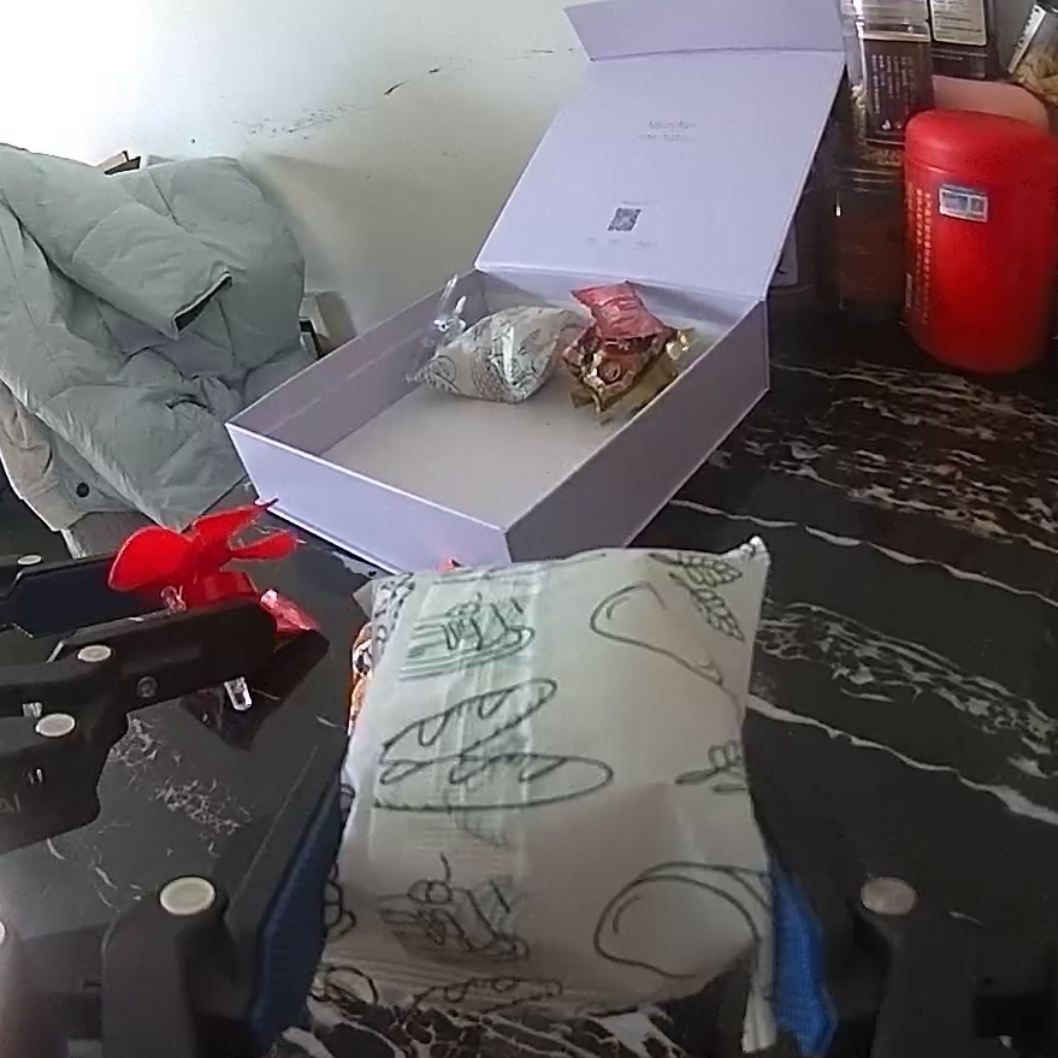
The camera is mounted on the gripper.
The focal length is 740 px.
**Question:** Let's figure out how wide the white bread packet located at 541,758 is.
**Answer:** 5.4 cm

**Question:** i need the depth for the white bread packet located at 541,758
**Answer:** 9.3 cm

